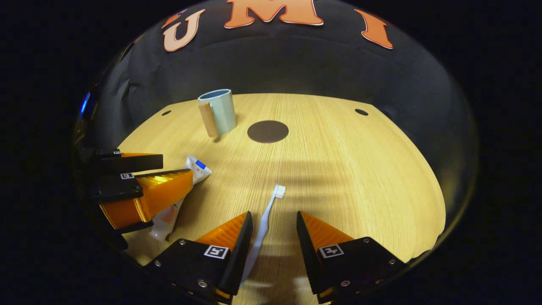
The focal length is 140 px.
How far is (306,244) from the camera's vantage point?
3.25 inches

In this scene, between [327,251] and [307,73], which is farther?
[307,73]

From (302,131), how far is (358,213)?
206mm

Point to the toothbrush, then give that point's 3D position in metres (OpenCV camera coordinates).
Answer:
(264, 220), at (-0.009, 0.084, 0.143)

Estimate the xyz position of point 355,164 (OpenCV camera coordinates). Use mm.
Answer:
(144, 15, 203)

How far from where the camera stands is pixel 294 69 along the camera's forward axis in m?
0.390

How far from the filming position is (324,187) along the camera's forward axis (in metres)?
0.176

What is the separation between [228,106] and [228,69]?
1.116 feet

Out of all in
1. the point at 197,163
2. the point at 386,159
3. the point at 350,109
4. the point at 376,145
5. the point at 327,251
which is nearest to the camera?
the point at 327,251

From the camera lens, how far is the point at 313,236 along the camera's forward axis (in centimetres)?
8.7

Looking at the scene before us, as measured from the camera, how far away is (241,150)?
23.9cm

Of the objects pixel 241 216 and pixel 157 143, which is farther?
pixel 157 143

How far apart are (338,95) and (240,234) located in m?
0.572

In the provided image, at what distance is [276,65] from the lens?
1.271 feet

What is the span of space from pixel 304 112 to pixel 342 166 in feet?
0.695

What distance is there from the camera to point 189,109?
1.442 feet

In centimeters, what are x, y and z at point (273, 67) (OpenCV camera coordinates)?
(0.3, -37.4, 39.5)

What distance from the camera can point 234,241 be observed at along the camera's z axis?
0.082 meters
